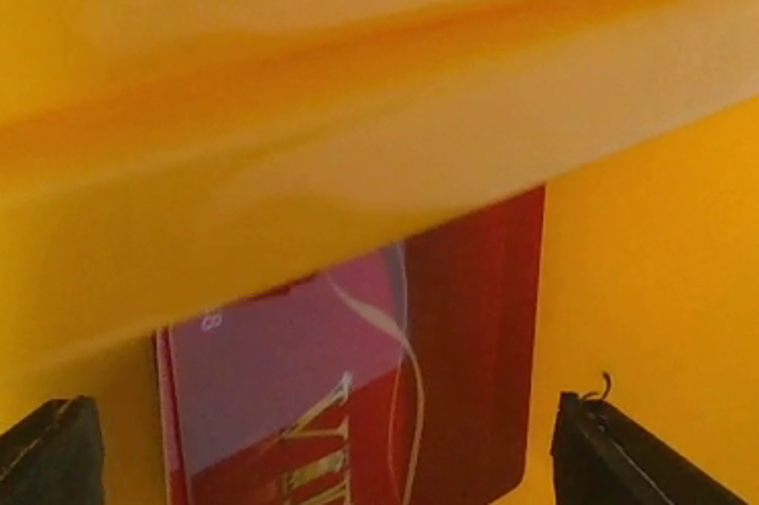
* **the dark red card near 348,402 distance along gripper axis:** 1.5 centimeters.
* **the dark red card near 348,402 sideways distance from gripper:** Right by 0.3 centimeters.
